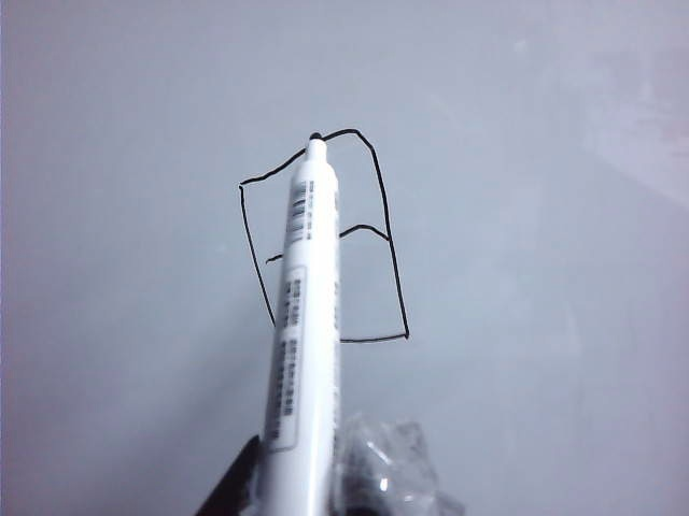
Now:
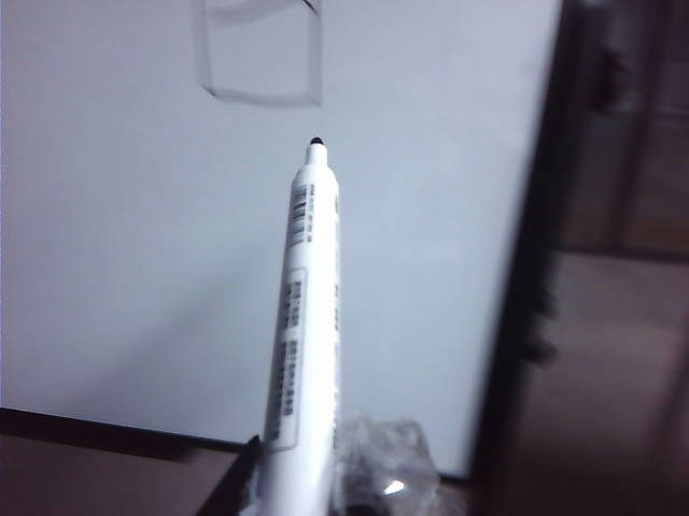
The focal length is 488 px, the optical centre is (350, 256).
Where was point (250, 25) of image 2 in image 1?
hidden
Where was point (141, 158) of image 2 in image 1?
[222, 404]
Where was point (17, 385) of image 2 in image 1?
out of view
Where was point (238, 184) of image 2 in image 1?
hidden
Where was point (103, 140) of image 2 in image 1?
[179, 389]
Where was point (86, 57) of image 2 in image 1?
[147, 311]
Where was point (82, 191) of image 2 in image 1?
[165, 438]
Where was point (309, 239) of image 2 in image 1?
moved
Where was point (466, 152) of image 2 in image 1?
[637, 380]
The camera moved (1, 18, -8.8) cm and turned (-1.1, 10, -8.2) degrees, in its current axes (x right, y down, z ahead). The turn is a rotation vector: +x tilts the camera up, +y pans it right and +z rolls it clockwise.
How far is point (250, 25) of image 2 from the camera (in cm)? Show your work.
In image 1: hidden, so can't triangulate
Estimated depth ~ 40.3 cm
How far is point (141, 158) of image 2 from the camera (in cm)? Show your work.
In image 1: (222, 404)
Lens distortion: small
Without the rotation = (222, 404) rotated by (1.1, -10, 8.2) degrees = (106, 376)
Disparity in y = 376 - 158 = 218 px
Pixels from centre = 376 - 256 = 120 px
Depth = (focal length * move down - pixels from centre * move ahead) / disparity = (488 * 18 - 120 * (-8.8)) / 218 = (8784 - (-1056)) / 218 = 9840 / 218 = 45.1 cm
